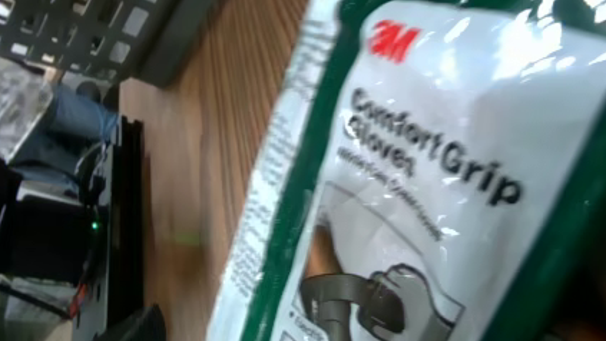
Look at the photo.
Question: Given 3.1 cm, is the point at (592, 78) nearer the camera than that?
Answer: No.

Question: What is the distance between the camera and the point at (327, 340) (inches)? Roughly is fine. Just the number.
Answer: 5

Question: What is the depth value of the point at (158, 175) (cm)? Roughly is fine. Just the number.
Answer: 41

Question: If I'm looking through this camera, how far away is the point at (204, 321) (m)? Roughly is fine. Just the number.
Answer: 0.28

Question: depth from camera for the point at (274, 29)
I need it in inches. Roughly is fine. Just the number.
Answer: 12

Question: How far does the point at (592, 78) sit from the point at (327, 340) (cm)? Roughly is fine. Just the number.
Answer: 8

